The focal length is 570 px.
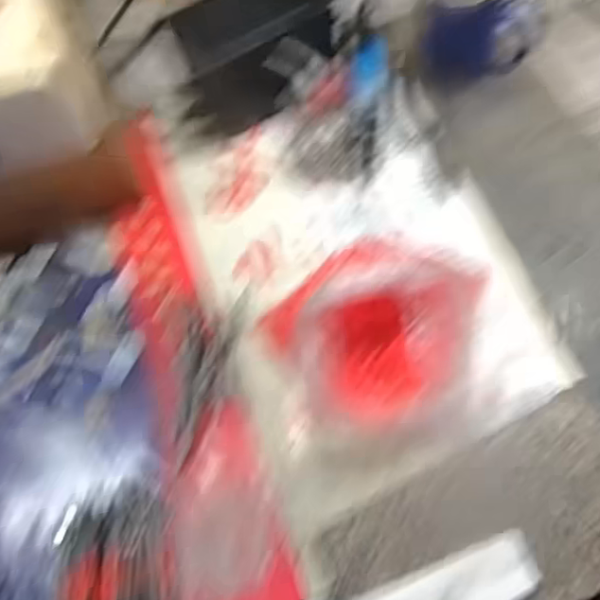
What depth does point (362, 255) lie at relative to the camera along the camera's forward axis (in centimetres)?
47.3

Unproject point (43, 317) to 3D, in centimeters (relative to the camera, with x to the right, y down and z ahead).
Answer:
(-23.3, 1.8, 58.0)

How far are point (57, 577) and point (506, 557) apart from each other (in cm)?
34.3

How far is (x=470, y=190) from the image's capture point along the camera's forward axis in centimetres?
55.2

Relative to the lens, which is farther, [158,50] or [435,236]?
[158,50]

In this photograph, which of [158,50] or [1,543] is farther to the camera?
[158,50]

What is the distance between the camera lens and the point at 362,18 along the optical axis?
0.646 metres

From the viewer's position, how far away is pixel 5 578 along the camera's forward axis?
48.1 centimetres

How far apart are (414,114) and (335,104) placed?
89 mm

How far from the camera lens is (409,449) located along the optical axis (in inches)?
17.70

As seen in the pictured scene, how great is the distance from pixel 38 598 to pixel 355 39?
588 millimetres

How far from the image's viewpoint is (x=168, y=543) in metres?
0.462

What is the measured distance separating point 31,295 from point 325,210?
0.291 meters

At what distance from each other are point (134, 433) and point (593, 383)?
1.300 ft

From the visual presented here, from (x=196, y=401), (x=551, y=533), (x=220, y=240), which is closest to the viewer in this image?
(x=551, y=533)

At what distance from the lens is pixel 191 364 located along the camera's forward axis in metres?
0.521

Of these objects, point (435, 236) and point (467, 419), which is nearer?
point (467, 419)

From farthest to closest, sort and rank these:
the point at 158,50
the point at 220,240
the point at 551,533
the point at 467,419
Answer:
the point at 158,50 → the point at 220,240 → the point at 467,419 → the point at 551,533

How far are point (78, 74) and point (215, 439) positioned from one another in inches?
12.38

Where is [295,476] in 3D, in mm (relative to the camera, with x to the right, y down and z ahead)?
(-1, 144, 462)

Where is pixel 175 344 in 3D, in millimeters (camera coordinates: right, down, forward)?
(-108, 42, 539)

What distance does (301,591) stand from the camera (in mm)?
428

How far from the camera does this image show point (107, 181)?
22.20 inches
